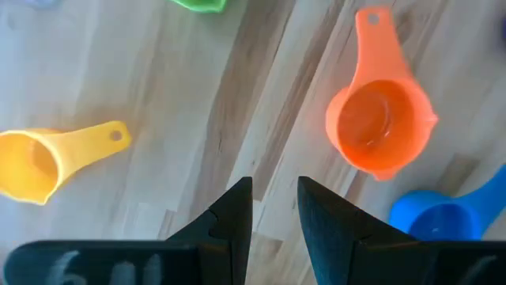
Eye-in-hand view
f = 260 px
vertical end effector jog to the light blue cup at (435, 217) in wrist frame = down 4.9 in
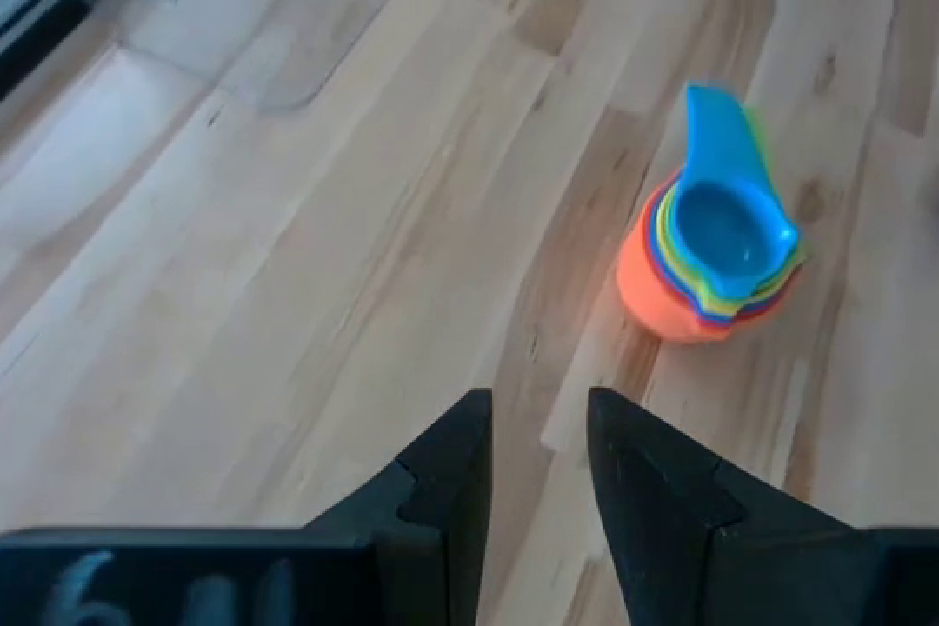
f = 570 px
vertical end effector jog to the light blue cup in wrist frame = up 0.1 in
